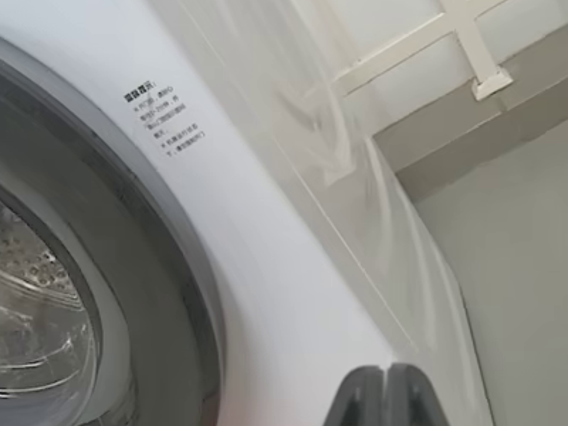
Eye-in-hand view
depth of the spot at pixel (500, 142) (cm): 129
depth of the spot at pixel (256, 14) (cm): 69
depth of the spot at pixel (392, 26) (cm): 143
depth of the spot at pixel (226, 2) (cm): 61
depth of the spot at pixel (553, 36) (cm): 144
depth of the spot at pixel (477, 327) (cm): 91
